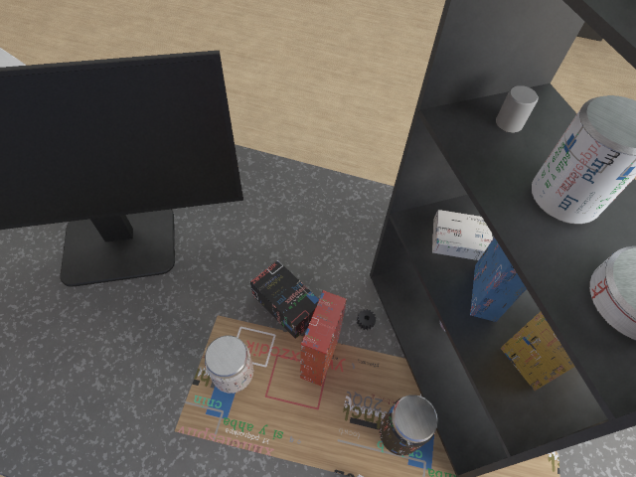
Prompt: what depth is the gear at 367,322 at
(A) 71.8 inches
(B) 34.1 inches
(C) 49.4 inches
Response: (B) 34.1 inches

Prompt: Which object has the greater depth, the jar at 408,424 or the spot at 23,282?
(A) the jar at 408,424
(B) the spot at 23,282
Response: (B) the spot at 23,282

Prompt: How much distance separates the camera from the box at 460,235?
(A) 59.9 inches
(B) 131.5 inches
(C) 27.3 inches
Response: (C) 27.3 inches

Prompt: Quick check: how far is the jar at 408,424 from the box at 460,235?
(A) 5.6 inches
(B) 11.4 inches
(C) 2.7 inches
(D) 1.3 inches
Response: (B) 11.4 inches

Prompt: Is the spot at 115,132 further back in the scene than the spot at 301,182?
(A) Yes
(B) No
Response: (B) No

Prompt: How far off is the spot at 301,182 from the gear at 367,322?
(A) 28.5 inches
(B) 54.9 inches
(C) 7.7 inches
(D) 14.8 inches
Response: (D) 14.8 inches

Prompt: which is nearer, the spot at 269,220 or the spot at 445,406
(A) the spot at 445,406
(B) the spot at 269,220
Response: (A) the spot at 445,406

